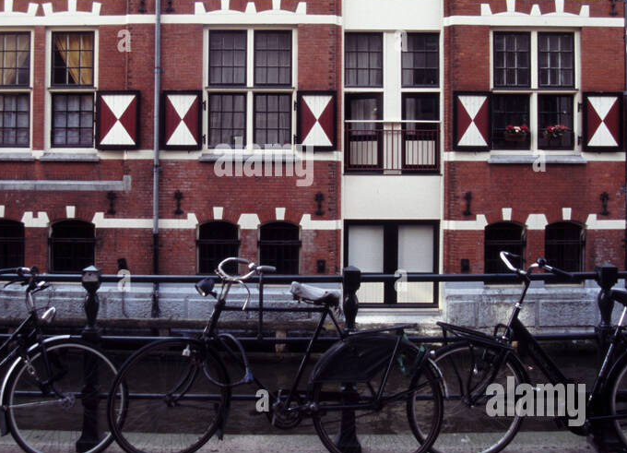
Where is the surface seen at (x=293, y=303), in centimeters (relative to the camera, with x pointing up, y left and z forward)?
(-143, 39, 1246)

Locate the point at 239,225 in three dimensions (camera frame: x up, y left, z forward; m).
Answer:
(0.02, 1.50, 13.32)

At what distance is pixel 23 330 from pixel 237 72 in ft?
30.7

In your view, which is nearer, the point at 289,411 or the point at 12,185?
the point at 289,411

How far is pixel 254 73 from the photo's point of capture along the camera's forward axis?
13.5 meters

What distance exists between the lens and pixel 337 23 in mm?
13383

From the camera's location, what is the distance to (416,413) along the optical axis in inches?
199

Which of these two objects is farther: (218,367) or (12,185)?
(12,185)

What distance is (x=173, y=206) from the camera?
1323 cm

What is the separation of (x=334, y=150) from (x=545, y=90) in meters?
4.46

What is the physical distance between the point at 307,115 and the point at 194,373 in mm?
8832

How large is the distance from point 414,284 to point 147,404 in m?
8.24

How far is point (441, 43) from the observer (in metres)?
14.0

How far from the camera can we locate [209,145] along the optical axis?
1350 cm

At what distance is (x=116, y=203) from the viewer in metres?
13.2

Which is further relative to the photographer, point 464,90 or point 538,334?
point 464,90

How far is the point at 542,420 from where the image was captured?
275 inches

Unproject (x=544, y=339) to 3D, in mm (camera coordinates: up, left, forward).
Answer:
(-903, -1853, 5595)

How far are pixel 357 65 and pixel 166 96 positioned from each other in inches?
158

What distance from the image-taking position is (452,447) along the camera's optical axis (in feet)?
17.2

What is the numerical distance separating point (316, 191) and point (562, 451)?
847 centimetres
